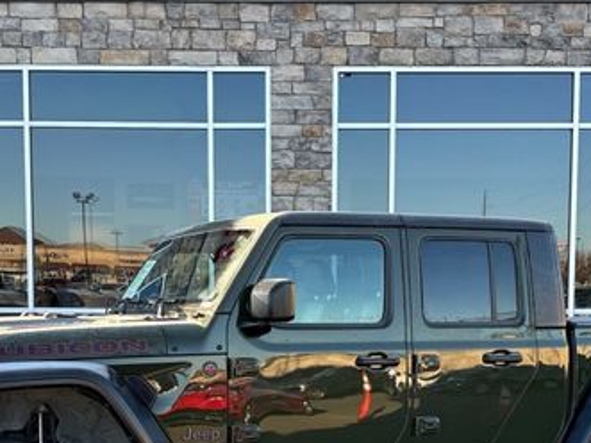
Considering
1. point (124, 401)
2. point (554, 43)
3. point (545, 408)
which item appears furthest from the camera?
point (554, 43)

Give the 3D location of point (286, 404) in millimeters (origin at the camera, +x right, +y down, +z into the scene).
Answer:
(-44, 910, 3856)

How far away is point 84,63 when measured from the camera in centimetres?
869

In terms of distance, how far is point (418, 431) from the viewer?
4083 millimetres

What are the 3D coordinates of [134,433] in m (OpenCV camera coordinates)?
(-0.74, 0.97, 3.56)

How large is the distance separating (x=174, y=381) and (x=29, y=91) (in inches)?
234

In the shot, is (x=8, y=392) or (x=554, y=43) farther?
(x=554, y=43)

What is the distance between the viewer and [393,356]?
4057mm

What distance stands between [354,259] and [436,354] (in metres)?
0.66

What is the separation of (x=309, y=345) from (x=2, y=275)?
5877 mm

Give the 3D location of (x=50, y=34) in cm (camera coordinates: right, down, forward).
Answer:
(-267, -203, 866)

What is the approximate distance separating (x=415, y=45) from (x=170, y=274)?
5.21m

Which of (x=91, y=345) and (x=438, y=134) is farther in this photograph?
(x=438, y=134)

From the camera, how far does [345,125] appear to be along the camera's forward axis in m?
8.76

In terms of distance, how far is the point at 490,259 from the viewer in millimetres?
4410

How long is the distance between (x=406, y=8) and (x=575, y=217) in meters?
3.01

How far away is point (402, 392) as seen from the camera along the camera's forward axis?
405 cm

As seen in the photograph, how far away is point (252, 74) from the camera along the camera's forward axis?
345 inches

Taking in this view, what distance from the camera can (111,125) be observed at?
8.82 m

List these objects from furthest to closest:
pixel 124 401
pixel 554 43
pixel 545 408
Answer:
pixel 554 43
pixel 545 408
pixel 124 401

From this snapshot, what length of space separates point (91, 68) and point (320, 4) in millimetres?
2606

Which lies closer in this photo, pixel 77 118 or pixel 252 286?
pixel 252 286

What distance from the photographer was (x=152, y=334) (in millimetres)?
3762
